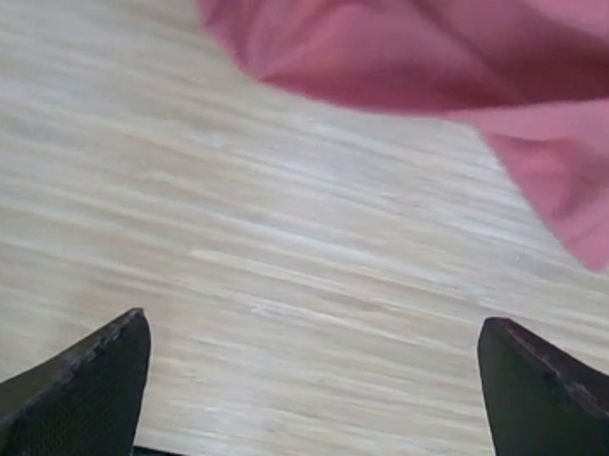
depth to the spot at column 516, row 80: 24.0 centimeters
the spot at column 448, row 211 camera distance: 27.5 centimeters
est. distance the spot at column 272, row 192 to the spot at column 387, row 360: 10.1 centimeters
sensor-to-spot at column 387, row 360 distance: 31.1 centimeters
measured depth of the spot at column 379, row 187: 27.1 centimeters
